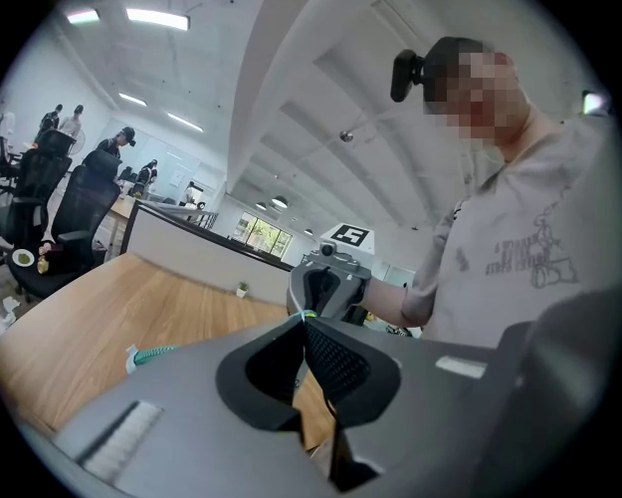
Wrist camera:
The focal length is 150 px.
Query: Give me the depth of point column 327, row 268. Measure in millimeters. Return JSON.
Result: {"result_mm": 221}
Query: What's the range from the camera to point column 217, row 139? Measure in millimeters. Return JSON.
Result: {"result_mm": 3781}
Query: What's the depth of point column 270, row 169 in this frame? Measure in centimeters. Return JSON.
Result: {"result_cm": 538.7}
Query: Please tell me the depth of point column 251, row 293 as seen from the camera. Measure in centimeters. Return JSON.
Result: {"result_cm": 88.5}
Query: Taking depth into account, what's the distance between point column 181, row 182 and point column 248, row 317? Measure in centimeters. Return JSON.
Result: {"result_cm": 531.3}
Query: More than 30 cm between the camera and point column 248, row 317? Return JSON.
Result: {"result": true}
